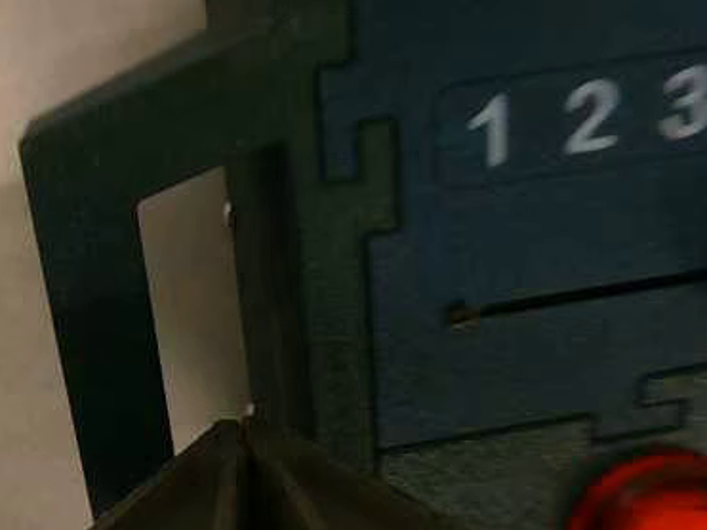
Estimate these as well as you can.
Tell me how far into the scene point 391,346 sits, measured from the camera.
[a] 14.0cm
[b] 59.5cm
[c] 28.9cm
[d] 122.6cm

a

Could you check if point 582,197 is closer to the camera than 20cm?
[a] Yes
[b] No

a

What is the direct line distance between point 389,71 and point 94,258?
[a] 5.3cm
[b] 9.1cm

a

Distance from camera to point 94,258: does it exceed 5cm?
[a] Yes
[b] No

a

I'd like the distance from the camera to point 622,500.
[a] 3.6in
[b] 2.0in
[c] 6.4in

c

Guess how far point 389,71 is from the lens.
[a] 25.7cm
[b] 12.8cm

b

